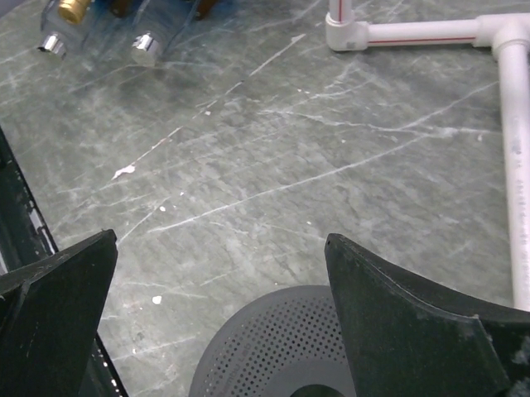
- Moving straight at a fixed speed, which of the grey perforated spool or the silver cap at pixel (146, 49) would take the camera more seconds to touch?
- The silver cap
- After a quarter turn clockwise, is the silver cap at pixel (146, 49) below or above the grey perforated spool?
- Above
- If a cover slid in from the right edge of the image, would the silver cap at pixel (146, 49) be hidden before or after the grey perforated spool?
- After
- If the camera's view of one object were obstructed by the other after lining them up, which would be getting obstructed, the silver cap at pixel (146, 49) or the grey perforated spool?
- The silver cap
